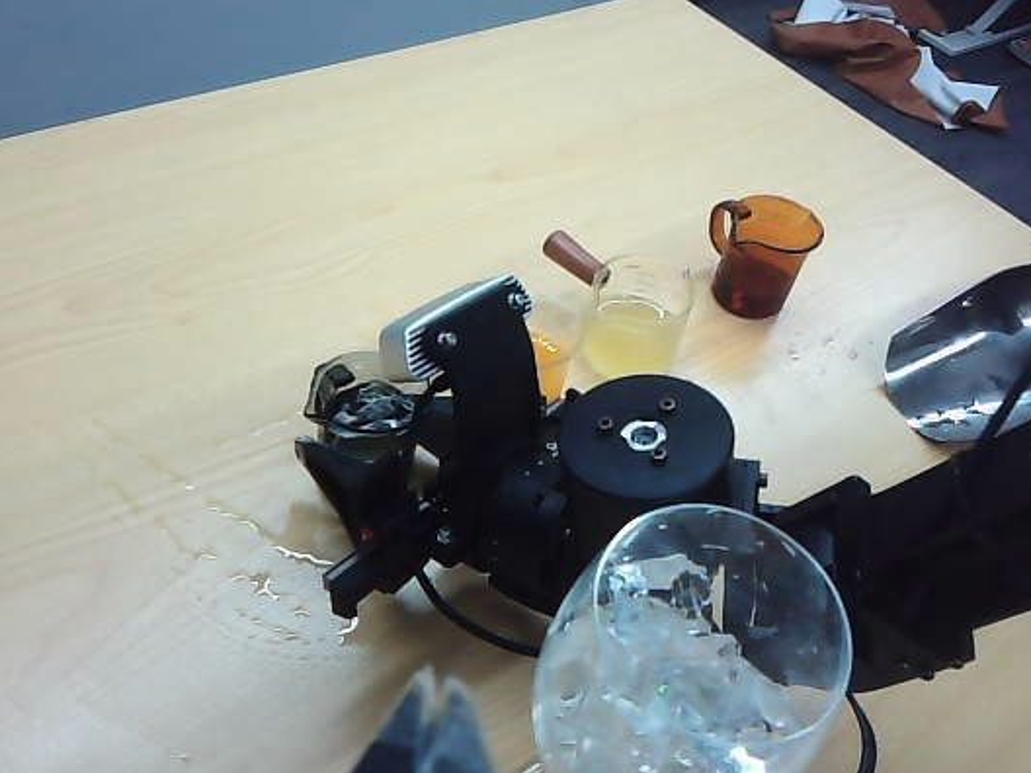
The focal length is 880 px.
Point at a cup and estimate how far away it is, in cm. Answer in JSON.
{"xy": [764, 235], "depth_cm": 57.9}
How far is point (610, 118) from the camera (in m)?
0.743
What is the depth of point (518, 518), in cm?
37.4
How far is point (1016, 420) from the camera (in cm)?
52.5
